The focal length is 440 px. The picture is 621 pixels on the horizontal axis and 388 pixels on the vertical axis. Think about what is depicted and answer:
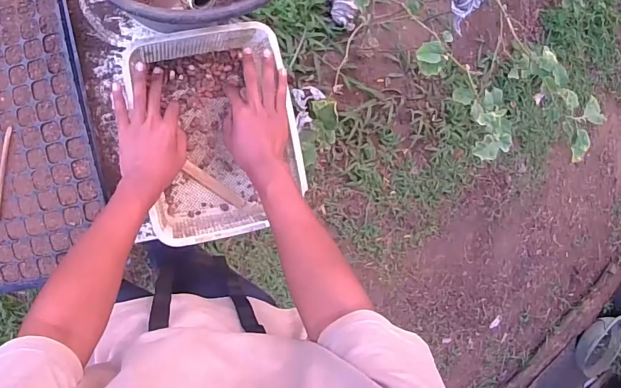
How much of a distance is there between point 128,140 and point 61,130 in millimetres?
120

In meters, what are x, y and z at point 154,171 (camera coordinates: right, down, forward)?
(-0.190, -0.025, 0.510)

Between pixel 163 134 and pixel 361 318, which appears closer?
pixel 361 318

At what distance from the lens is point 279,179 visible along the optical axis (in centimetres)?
54.2

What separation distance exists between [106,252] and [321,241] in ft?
0.74

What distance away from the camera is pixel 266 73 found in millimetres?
575

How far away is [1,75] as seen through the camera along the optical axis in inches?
19.41

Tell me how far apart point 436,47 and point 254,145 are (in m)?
0.34

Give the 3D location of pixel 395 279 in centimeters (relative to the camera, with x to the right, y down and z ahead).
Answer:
(33.5, 33.5, 165.2)

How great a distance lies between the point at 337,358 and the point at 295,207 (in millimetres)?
199

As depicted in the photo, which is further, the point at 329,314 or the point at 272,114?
the point at 272,114

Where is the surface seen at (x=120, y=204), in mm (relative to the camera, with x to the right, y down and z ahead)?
(-212, 17, 463)

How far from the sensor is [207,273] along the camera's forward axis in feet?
2.51

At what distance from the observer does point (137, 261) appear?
1.29 meters

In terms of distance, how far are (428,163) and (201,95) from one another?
44.71 inches

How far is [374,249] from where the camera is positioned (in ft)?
5.14

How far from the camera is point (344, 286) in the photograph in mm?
433

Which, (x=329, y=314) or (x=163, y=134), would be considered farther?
(x=163, y=134)

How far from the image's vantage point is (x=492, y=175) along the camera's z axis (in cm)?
172.4

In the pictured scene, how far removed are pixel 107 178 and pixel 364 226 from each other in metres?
1.06

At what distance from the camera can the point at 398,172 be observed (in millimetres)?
1556
